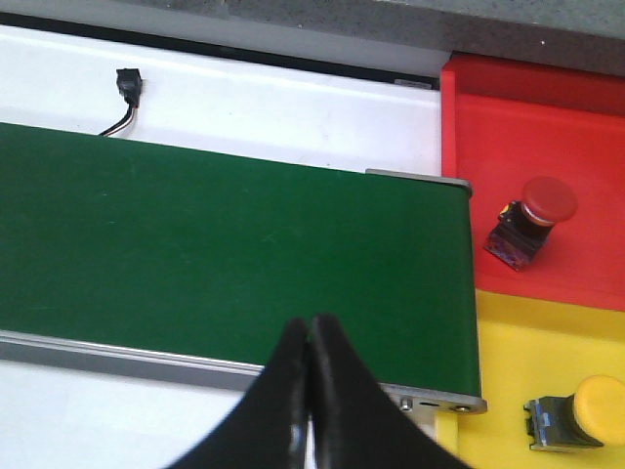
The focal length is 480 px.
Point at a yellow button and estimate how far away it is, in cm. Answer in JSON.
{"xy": [600, 396], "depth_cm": 26.9}
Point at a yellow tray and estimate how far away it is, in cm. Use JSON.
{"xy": [541, 346], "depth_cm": 35.7}
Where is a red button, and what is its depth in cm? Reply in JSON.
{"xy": [550, 199], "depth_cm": 33.8}
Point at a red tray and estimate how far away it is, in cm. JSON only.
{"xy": [521, 122], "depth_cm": 48.1}
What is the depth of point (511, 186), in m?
0.439
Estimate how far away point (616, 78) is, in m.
0.458
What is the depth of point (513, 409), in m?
0.334
